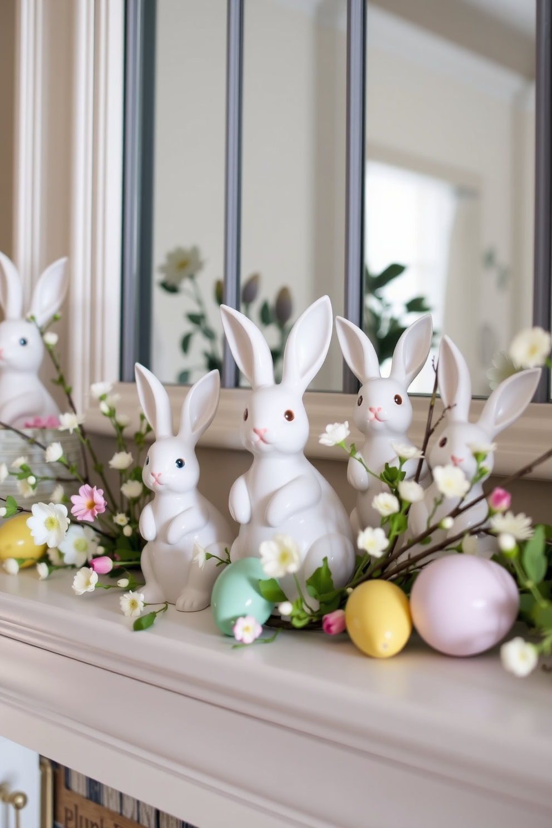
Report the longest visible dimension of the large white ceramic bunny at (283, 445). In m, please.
0.225 meters
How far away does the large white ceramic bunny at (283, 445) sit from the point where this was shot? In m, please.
0.878 meters
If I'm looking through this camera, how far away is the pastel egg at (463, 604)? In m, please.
0.769 meters
